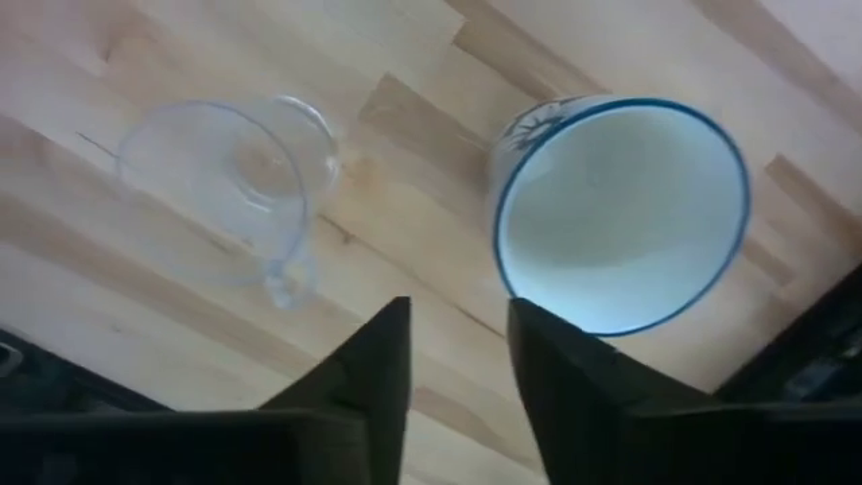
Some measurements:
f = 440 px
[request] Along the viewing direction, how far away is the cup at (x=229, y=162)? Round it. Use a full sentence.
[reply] The camera is separated from the cup at (x=229, y=162) by 24 centimeters.
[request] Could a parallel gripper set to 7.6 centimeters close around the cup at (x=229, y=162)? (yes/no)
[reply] No.
